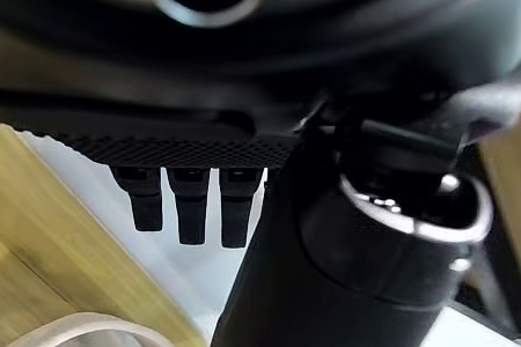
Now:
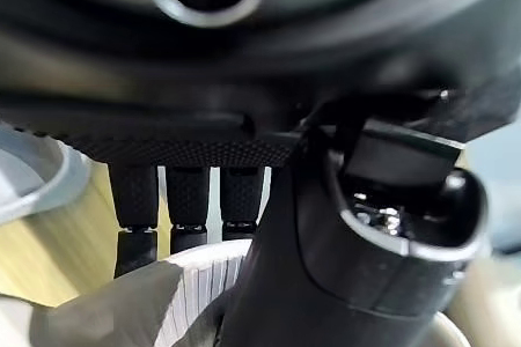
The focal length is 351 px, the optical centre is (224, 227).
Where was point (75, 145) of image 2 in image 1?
on the gripper
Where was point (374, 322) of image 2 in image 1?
on the gripper
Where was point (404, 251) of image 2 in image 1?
moved
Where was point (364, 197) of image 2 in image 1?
moved
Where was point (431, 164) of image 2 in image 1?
on the gripper
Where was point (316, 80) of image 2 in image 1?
on the gripper
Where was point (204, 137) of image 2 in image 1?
on the gripper
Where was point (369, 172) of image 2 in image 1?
moved
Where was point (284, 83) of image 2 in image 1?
on the gripper
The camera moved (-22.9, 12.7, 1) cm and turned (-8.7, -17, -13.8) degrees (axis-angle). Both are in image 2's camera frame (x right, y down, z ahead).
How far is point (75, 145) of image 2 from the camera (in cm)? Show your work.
Match in image 1: it moves with the camera, so can't triangulate
Estimated depth ≈ 7.7 cm
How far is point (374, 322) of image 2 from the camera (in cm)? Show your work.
Match in image 1: it moves with the camera, so can't triangulate
Estimated depth ≈ 5.7 cm
